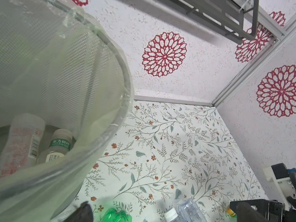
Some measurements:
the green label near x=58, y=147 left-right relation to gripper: left
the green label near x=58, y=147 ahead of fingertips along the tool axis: 8.4 inches
